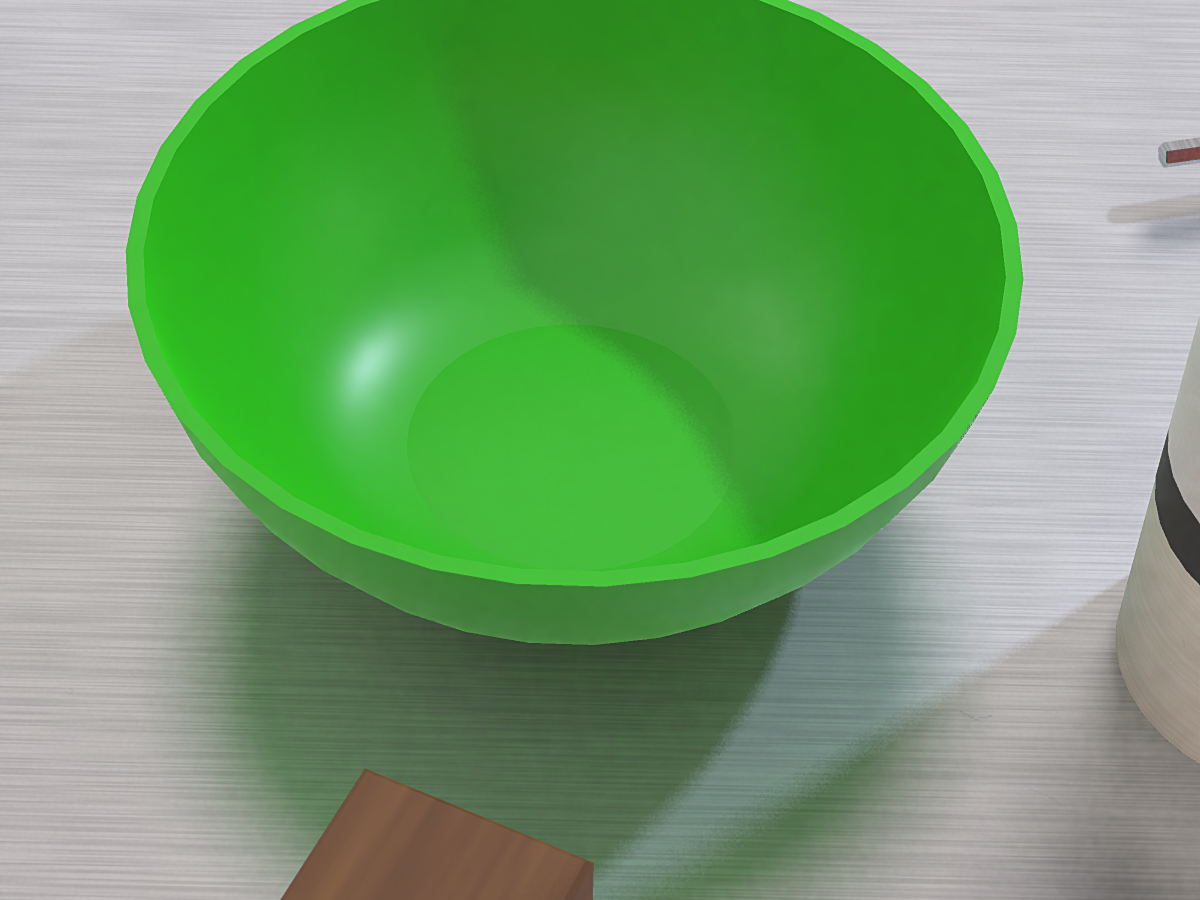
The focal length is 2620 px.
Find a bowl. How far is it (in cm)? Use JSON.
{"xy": [574, 302], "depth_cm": 51.5}
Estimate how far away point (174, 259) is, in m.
0.463
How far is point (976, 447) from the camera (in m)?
0.498
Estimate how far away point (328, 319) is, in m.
0.498
